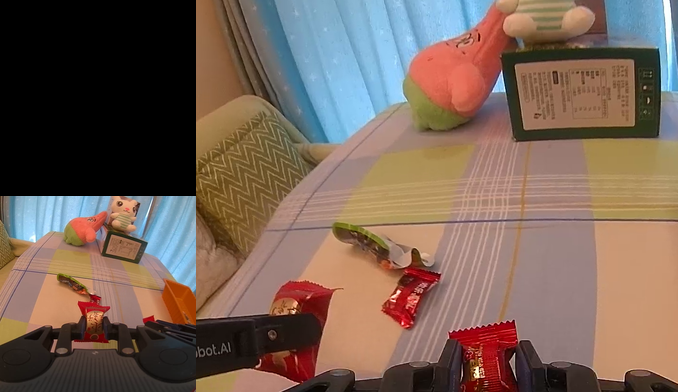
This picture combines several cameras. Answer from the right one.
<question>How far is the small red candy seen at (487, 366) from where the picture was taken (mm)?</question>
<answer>126 mm</answer>
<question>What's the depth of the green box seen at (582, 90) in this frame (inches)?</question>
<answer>16.9 in</answer>
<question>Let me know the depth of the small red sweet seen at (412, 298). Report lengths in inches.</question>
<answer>11.1 in</answer>
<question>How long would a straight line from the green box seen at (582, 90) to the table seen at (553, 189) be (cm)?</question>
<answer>15.3 cm</answer>
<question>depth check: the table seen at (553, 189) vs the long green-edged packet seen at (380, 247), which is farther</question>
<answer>the table</answer>
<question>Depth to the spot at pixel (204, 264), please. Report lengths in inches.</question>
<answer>37.6 in</answer>
